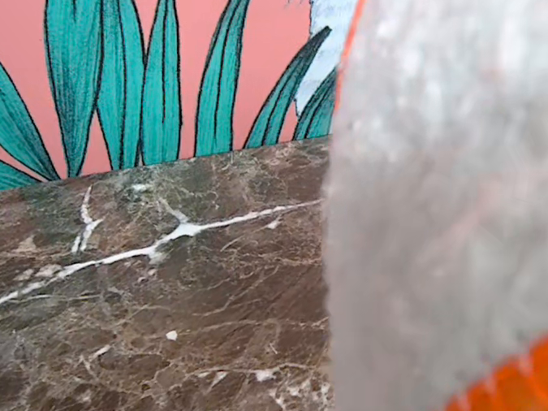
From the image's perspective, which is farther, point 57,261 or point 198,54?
point 198,54

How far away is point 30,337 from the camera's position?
1.098 ft

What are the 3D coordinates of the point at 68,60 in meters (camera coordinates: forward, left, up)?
(0.444, 0.144, 0.098)

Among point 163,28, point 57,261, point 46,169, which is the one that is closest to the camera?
point 57,261

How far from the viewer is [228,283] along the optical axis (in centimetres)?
33.4

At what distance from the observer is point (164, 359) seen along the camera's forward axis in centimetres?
30.1

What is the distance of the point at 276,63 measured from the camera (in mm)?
450

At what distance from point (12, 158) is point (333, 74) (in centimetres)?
26.1

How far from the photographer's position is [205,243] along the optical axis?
368 mm

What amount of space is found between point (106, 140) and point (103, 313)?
181mm

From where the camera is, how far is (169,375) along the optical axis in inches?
11.49

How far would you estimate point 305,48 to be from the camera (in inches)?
17.49

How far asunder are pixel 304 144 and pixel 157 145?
0.416ft

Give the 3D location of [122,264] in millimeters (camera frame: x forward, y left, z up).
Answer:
(367, 90, -35)

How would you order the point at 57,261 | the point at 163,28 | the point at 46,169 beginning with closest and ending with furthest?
the point at 57,261 < the point at 163,28 < the point at 46,169

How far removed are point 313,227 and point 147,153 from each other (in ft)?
0.62

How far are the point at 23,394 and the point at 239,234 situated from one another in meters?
0.14

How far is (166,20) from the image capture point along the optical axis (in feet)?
1.41

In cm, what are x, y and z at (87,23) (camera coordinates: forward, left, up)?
(43.1, 12.7, 12.0)

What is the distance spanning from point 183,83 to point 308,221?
163mm

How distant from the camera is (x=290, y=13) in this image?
430 mm
